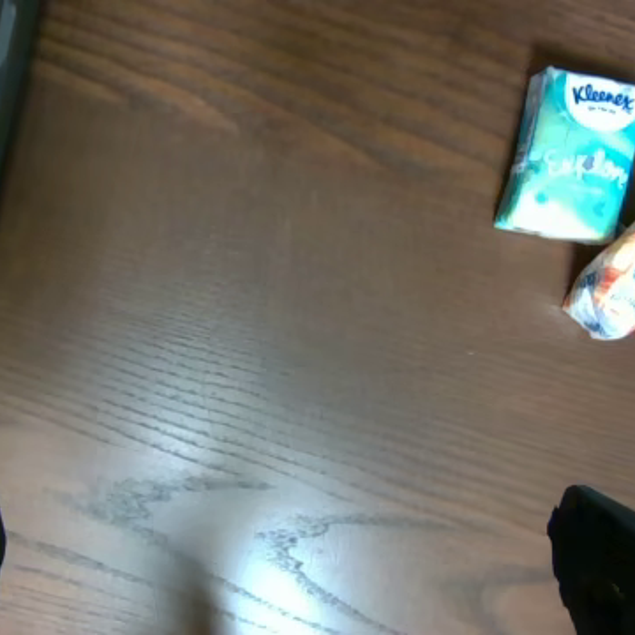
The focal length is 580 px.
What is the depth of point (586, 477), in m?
0.314
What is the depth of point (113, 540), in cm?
32.2
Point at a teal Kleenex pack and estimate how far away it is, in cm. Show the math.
Pixel: (586, 108)
Edges: (556, 236), (595, 77)
Span in the image = sqrt((595 - 556)**2 + (236 - 77)**2) = 164 px
Real span ~ 7.2 cm
Distance = focal length * real span / span in the image = 580 * 7.2 / 164 = 25.5 cm
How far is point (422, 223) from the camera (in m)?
0.295
